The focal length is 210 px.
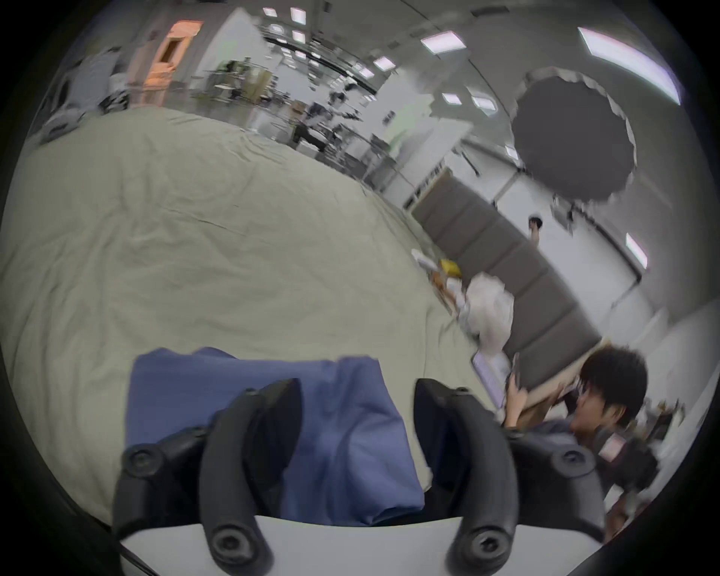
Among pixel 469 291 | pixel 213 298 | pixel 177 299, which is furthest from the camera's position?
pixel 469 291

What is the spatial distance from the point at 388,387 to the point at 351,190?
0.777 m

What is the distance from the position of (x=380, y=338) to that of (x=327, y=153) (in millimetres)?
4262

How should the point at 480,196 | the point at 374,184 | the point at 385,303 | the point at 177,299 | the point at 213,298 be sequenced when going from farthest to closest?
the point at 374,184 → the point at 480,196 → the point at 385,303 → the point at 213,298 → the point at 177,299

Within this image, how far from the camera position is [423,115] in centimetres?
308.4

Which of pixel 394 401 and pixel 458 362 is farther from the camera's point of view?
pixel 458 362

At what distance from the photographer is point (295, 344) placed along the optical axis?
0.754 feet

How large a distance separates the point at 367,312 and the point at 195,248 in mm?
276

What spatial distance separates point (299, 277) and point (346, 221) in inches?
11.91

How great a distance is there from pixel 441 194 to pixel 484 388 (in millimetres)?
984

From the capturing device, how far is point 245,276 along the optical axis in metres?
0.243

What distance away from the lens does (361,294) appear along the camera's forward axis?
375 mm

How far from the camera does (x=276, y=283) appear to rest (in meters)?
0.270

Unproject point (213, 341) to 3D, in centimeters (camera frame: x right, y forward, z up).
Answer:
(-14.2, 16.9, -5.1)

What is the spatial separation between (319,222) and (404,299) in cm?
25.9

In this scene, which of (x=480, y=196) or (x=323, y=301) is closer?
(x=323, y=301)

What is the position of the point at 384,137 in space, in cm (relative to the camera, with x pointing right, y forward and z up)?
(45.4, 341.2, 290.7)

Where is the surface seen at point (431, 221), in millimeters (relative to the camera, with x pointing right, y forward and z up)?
(382, 1072, 362)

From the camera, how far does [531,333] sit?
57.8 cm

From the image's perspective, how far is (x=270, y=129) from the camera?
3.163 meters

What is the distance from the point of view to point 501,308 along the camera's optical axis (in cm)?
56.0

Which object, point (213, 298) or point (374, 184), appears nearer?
point (213, 298)

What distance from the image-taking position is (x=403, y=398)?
0.889 feet
